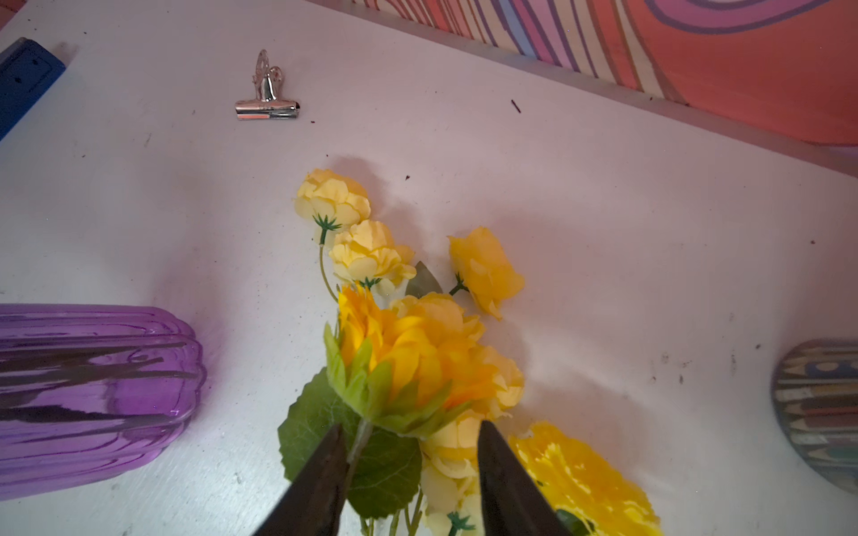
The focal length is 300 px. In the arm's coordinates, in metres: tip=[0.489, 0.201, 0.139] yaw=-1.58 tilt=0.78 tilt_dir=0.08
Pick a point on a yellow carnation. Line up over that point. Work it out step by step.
Yellow carnation: at (493, 282)
Going straight down, the gripper lands at: (432, 402)
Offset right in the picture ≈ 0.040 m
Offset up in the picture ≈ 0.070 m
Picture right, in the arm's axes = (cos(yaw), sin(yaw)) = (cos(-1.58), sin(-1.58)) = (-0.009, -1.000)
Picture up, in the arm's axes = (-sin(yaw), cos(yaw)) = (1.000, -0.009)
Move = offset right × picture right + offset up × picture up = 0.040 × (-0.009, -1.000) + 0.070 × (1.000, -0.009) = (0.070, -0.041) m
New position = tip + move = (0.489, 0.201) + (0.070, -0.041) = (0.559, 0.160) m
Distance to move = √(0.070² + (-0.041)²) = 0.081 m
Lined up already (within 0.02 m)? 0.081 ≥ 0.02, so no
